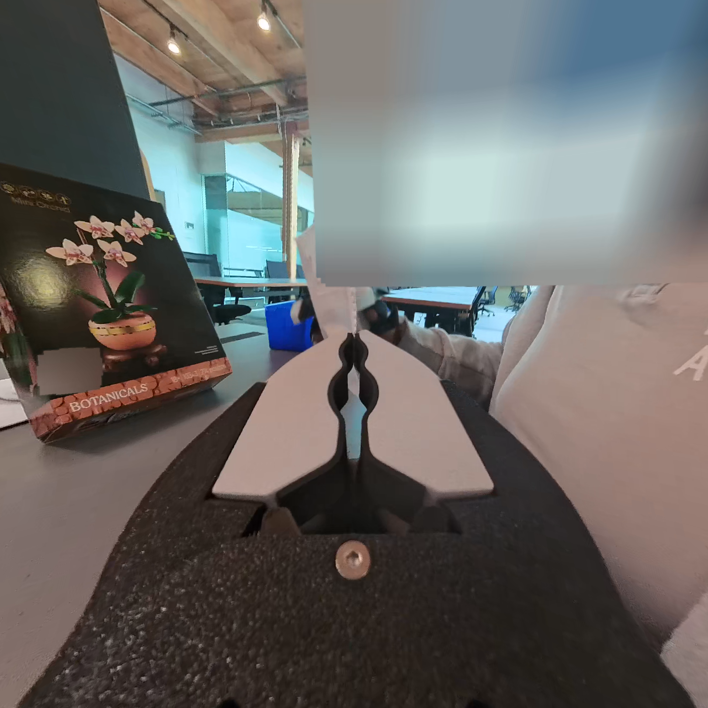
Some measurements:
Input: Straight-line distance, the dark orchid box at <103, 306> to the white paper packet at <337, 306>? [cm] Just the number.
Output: 29.8
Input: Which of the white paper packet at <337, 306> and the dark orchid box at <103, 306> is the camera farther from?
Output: dark orchid box
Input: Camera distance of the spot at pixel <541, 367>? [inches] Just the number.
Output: 9.1
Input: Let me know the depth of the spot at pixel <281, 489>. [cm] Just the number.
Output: 6.5
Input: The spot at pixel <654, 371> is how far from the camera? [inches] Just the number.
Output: 6.3
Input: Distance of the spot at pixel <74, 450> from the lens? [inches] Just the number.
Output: 11.2
